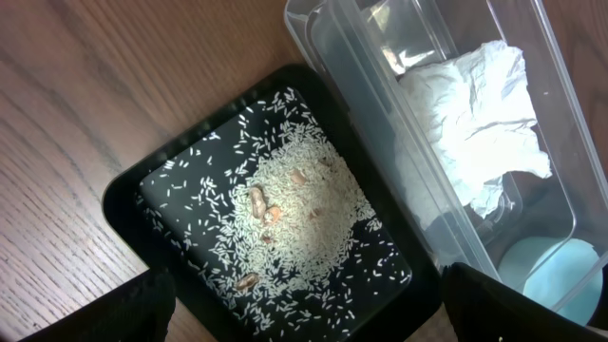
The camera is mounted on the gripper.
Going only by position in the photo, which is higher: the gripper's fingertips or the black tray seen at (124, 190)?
In the photo, the black tray seen at (124, 190) appears higher than the gripper's fingertips.
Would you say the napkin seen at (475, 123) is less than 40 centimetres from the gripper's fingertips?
Yep
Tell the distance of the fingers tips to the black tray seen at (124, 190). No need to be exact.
21 centimetres in a straight line.
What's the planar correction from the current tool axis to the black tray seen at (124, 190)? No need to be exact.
Go 14 centimetres left and 5 centimetres down.
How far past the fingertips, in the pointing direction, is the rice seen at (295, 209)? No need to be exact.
17 centimetres forward.
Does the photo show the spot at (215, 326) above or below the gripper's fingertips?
In the photo, the spot at (215, 326) is below the gripper's fingertips.
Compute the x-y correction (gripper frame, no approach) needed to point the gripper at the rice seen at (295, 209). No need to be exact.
It's 1 centimetre left and 8 centimetres down.
